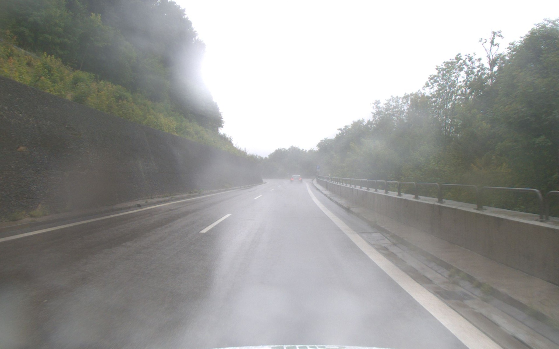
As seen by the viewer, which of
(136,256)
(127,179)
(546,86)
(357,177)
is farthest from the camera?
(357,177)

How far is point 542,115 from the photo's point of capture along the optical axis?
49.6 feet

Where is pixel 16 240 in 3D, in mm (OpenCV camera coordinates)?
(-6162, 1517, 10825)

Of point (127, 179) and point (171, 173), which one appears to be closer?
point (127, 179)

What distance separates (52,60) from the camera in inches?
1252

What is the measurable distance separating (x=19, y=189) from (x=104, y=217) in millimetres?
3065

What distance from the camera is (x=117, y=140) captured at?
24588mm

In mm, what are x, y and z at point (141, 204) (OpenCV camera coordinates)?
(-6895, 1526, 22734)

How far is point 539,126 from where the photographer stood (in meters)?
15.0

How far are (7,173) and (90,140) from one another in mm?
7333

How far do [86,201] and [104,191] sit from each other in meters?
2.00

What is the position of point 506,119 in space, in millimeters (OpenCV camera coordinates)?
(7459, -1656, 15770)

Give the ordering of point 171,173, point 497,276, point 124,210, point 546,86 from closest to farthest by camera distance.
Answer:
point 497,276, point 546,86, point 124,210, point 171,173

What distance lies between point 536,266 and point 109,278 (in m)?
6.04

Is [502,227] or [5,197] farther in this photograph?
[5,197]

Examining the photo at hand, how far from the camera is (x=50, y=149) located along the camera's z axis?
56.1 feet

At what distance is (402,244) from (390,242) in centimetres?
77

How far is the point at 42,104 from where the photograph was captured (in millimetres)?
17417

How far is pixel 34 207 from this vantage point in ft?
47.9

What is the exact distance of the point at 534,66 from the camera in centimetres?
1644

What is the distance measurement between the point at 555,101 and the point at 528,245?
37.7ft

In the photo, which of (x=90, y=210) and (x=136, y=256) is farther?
(x=90, y=210)

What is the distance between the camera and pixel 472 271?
6.85 meters
